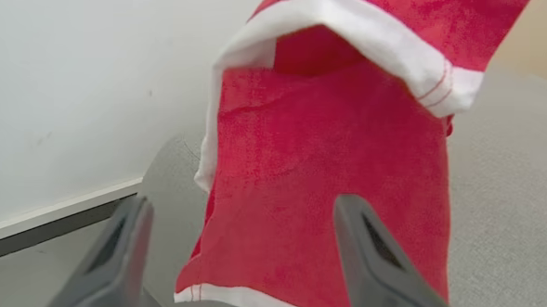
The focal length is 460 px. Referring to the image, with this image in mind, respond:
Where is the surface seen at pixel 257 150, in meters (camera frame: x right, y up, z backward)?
(-0.006, 0.001, -0.177)

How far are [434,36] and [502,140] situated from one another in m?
0.60

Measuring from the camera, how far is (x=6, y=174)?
0.66 meters

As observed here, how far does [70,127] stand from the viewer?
2.330 ft

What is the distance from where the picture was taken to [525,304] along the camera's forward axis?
0.44 meters

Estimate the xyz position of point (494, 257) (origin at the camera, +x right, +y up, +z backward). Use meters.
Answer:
(0.225, -0.107, -0.477)

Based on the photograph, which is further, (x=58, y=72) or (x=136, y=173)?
(x=136, y=173)

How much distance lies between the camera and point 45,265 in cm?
74.8

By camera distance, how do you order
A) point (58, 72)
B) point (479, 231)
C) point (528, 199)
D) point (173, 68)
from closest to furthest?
point (479, 231) < point (528, 199) < point (58, 72) < point (173, 68)

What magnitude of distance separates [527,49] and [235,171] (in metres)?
1.45

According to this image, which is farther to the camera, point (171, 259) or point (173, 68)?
point (173, 68)

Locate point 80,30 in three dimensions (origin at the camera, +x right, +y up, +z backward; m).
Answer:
(-0.281, 0.180, -0.644)

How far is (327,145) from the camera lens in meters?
0.17

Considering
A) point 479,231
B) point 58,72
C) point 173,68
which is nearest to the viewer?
point 479,231

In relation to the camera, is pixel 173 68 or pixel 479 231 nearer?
pixel 479 231

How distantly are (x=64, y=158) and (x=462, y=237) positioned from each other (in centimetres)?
60.4

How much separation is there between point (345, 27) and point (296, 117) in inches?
1.55

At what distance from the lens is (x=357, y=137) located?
17.5 centimetres

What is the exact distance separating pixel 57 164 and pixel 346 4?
0.69m

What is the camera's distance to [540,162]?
65.7 centimetres

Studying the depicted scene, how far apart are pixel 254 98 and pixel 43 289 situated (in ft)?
2.26

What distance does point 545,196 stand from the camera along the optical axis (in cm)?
58.7

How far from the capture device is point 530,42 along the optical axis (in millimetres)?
1385
